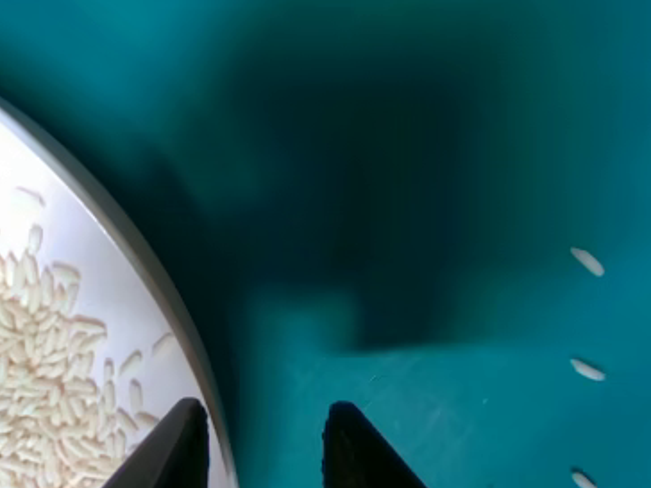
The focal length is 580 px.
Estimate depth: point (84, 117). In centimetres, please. 10.5 centimetres.
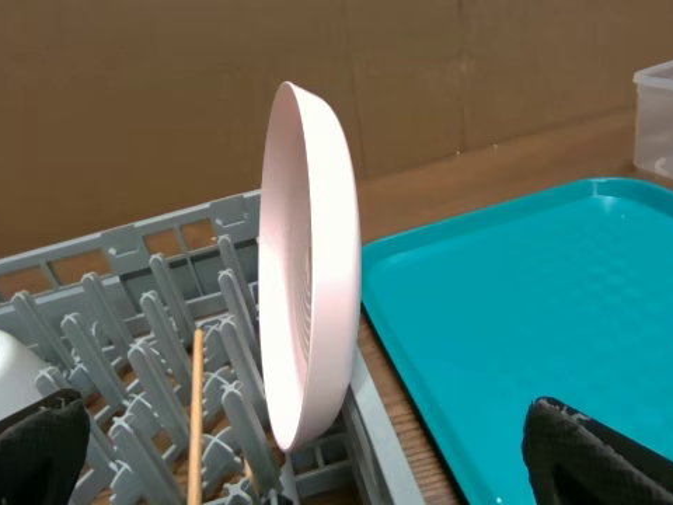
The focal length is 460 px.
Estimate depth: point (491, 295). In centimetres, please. 37.4 centimetres.
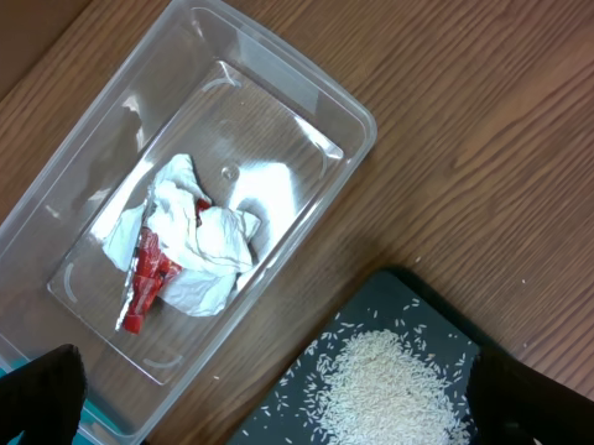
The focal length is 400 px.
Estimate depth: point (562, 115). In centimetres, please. 38.1 centimetres.
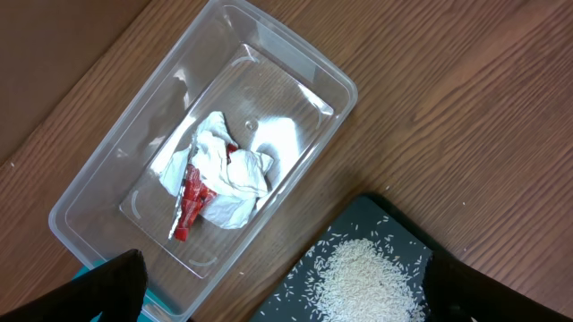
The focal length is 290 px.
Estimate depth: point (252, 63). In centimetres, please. 39.1 centimetres.
